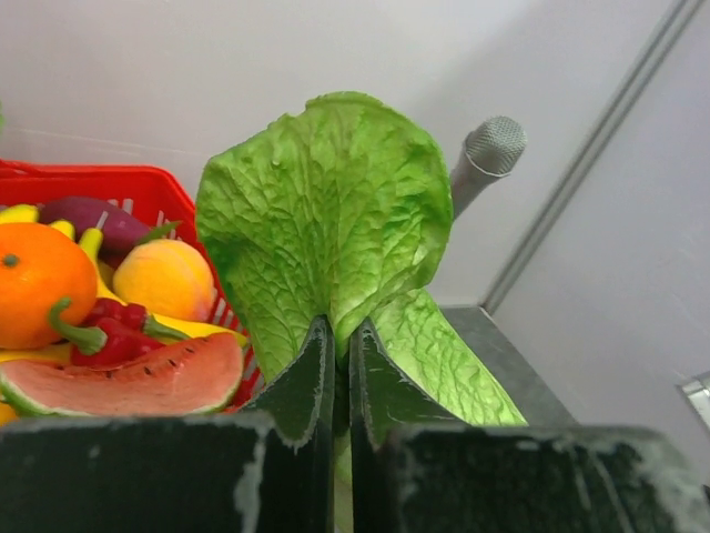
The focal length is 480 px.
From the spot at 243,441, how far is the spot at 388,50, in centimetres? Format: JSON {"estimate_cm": 62.0}
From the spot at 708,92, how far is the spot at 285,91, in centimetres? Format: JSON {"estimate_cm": 59.7}
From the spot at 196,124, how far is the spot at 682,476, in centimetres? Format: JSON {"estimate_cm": 58.3}
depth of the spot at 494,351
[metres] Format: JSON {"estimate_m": 0.872}
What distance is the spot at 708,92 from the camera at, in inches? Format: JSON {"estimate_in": 26.7}
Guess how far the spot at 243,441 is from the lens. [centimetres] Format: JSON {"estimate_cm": 3.3}
